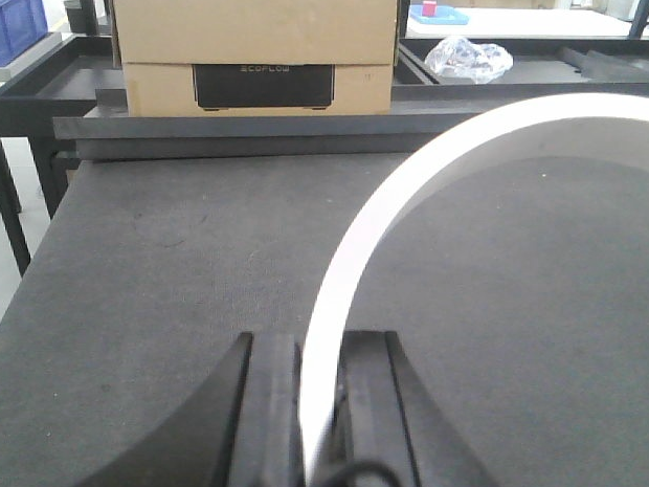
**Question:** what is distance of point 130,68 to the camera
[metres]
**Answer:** 0.896m

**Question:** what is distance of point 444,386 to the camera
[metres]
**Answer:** 0.530m

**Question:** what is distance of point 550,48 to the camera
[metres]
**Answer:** 2.035m

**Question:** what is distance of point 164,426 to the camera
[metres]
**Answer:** 0.079m

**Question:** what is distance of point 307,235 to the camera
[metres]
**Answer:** 0.760m

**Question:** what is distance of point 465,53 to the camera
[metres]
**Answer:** 1.630m

